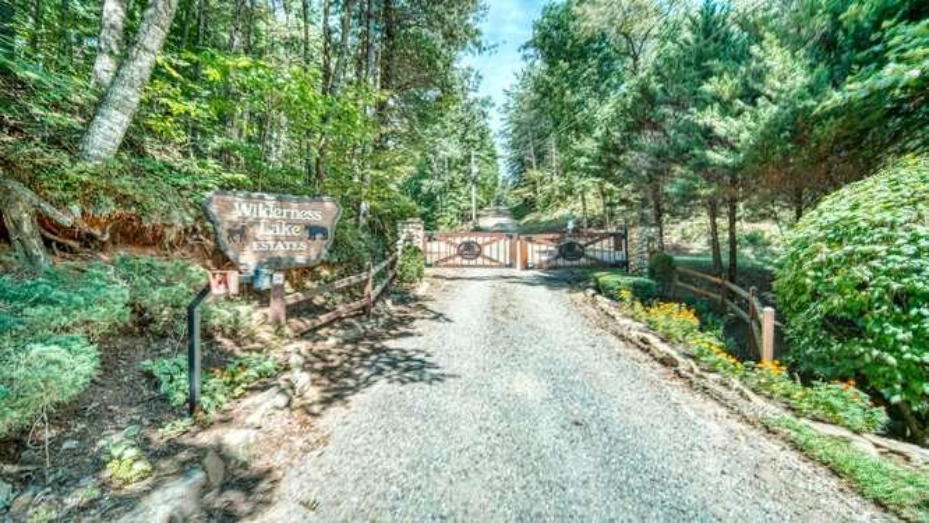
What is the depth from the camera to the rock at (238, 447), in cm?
290.6
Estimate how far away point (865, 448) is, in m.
3.275
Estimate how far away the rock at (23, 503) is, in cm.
203.0
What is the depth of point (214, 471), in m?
2.629
